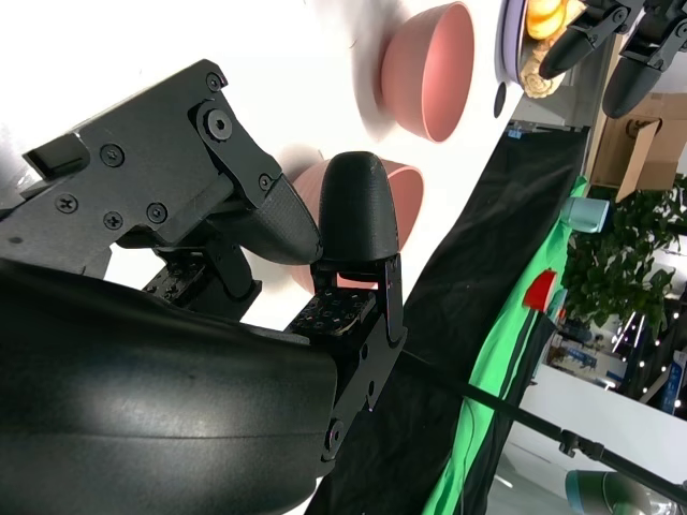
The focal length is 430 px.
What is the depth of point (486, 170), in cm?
89.8
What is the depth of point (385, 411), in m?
0.928
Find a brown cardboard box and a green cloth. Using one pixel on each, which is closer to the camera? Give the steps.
Brown cardboard box: at (642, 144), depth ≈ 138.1 cm
Green cloth: at (490, 370), depth ≈ 90.7 cm
Comparison: 90.7 < 138.1
Closer: green cloth
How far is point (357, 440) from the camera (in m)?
0.910
